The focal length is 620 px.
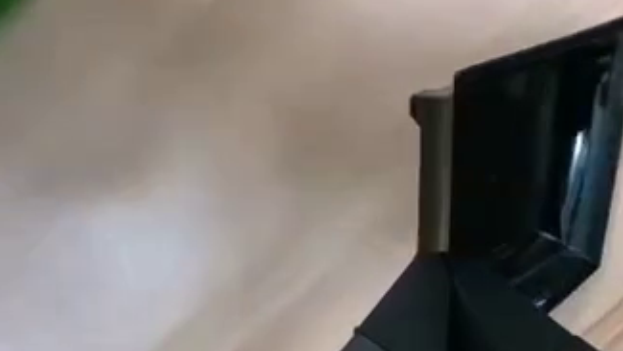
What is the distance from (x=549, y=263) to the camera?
0.13 m

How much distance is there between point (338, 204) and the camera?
0.15m

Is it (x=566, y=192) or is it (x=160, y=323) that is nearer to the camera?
(x=566, y=192)

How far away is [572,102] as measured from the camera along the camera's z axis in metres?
0.12

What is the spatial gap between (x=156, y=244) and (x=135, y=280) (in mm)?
10

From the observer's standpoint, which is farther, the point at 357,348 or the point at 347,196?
the point at 347,196

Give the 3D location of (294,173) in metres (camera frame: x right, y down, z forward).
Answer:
(-0.003, 0.000, 0.144)

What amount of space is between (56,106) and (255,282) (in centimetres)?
5.8

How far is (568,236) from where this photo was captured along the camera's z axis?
0.13 m

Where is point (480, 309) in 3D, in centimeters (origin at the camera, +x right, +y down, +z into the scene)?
(2.3, 1.8, 8.1)

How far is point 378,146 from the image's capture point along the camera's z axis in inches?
5.66

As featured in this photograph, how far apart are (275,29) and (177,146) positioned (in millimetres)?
33

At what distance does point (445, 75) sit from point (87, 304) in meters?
0.10

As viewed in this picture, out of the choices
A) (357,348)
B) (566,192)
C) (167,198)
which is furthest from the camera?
(167,198)

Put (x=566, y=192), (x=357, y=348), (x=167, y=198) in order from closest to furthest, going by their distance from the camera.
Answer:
1. (x=357, y=348)
2. (x=566, y=192)
3. (x=167, y=198)

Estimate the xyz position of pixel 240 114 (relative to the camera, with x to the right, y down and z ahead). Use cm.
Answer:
(-1.5, -1.3, 14.0)

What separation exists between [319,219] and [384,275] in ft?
0.07

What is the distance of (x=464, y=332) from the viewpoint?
8.3 cm

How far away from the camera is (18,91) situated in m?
0.14

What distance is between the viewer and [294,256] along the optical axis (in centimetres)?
14.9

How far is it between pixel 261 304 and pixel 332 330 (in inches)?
0.75

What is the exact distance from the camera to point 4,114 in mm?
137
